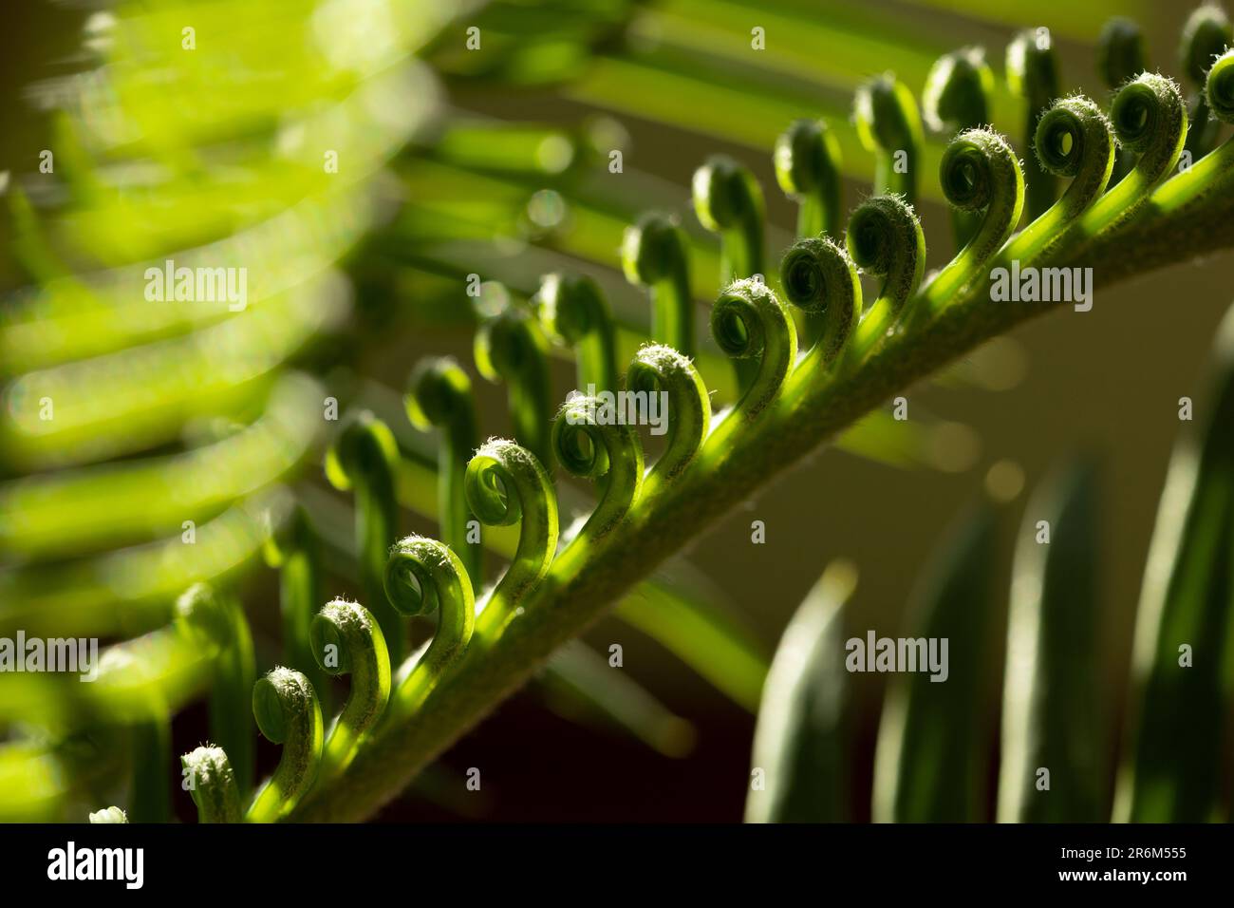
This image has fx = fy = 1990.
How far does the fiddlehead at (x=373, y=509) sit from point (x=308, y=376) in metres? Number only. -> 0.073
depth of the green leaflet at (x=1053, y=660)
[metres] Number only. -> 0.201
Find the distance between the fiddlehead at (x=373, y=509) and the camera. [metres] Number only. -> 0.176
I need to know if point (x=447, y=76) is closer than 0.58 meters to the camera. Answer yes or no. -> Yes.
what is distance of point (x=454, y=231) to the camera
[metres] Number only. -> 0.252
